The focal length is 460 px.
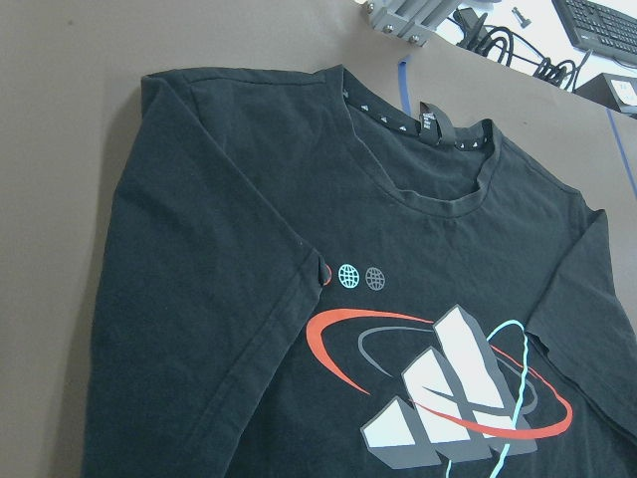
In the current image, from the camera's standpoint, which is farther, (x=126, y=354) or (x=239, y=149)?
(x=239, y=149)

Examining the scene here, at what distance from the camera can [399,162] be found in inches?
15.63

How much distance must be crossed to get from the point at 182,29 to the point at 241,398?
261mm

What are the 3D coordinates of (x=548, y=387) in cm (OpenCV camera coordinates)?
(19.8, 12.6, 39.9)

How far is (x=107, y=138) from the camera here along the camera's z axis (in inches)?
11.14

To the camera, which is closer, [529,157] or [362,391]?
[362,391]

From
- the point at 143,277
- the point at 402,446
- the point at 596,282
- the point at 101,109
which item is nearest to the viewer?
the point at 143,277

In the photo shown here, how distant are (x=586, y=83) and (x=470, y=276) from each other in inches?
25.00

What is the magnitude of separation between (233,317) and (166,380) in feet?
0.17

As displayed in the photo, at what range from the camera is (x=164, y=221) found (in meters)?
0.27

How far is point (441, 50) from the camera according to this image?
0.49m

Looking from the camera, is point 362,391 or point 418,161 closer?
point 362,391

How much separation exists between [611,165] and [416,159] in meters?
0.36

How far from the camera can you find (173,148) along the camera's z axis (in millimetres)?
282

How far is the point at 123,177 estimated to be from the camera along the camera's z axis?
0.27 metres

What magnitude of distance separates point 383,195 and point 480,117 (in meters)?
0.20

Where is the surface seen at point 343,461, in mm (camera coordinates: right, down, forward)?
(15, 135, 283)

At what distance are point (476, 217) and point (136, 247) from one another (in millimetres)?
297

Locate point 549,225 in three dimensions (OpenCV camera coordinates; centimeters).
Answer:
(24.1, -1.7, 48.4)

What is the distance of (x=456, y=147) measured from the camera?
17.66 inches

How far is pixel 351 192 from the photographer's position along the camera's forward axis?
358 millimetres

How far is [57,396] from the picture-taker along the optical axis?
226 mm

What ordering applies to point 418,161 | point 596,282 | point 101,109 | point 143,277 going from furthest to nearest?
point 596,282 > point 418,161 > point 101,109 > point 143,277
